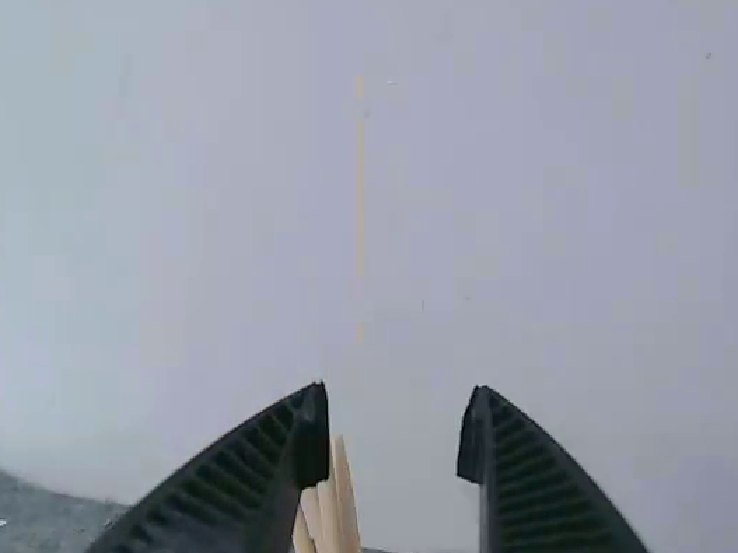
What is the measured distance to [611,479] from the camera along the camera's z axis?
1.162ft

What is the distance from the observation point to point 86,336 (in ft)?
1.550

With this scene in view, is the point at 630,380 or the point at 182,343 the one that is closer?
the point at 630,380

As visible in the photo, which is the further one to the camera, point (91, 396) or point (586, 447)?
point (91, 396)

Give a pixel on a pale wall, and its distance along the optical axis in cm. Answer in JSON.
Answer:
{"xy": [476, 151], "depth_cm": 30.9}

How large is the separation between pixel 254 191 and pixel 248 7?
9.7cm

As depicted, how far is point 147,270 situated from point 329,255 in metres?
0.137

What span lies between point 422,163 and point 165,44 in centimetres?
15.6

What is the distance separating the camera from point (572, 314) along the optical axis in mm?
325

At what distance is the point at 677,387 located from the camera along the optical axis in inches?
12.59

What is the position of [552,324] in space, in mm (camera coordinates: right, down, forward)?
(95, 25, 331)

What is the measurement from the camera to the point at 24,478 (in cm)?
58.9

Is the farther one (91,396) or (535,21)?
(91,396)

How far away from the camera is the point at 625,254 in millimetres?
303

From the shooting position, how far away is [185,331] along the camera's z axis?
434 millimetres

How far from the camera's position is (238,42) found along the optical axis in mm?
329

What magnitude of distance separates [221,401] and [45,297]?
0.505 ft

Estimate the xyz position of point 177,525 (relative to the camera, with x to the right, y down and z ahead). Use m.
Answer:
(-0.026, 0.034, 0.086)
